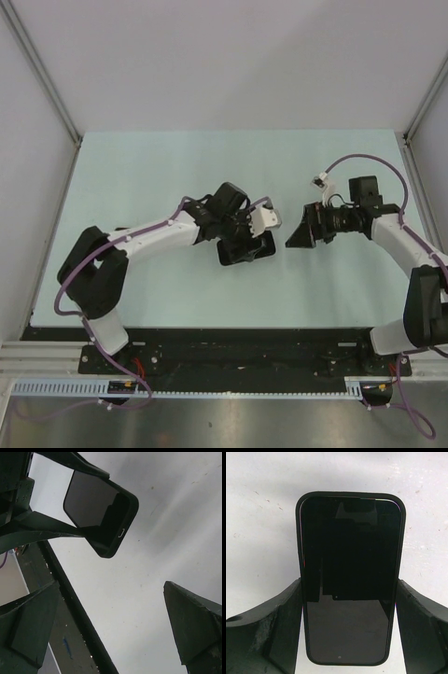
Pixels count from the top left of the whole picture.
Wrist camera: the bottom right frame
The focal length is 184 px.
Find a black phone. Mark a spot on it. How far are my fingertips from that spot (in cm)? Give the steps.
Where the fingertips would meet: pixel (351, 584), depth ≈ 14.9 cm
Black phone: pixel (350, 580), depth ≈ 13.9 cm
Forward = object depth - fingertip depth = 13.9 - 14.9 = -1.0 cm
Right of the fingertips ≈ -0.1 cm
Down from the fingertips ≈ -0.4 cm
Total distance = √(forward² + right² + down²) = √((-1.0)² + (-0.1)² + (-0.4)²) = 1.1 cm
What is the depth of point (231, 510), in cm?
20.7
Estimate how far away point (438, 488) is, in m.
0.20
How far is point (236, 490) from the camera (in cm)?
20.3
